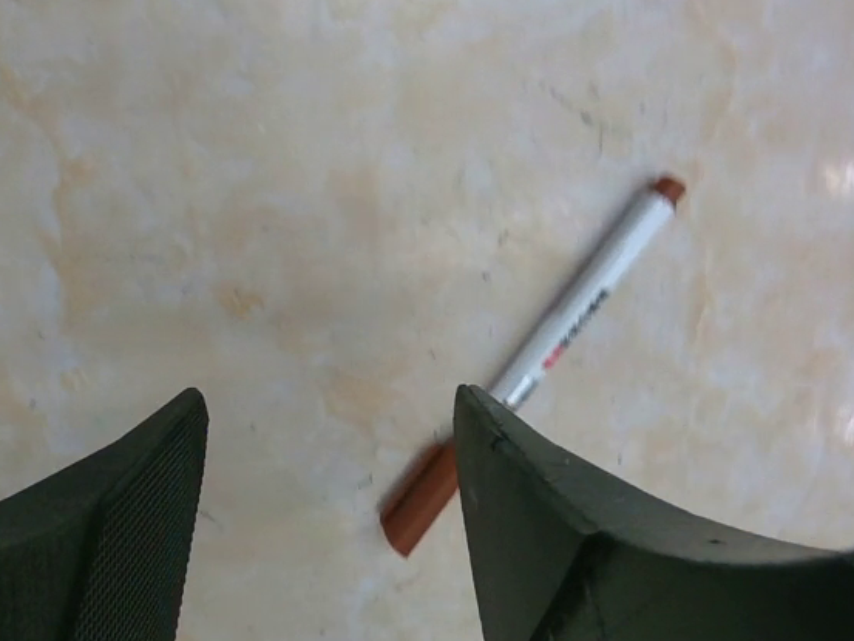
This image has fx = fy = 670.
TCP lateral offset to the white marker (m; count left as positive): -0.096
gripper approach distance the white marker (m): 0.073
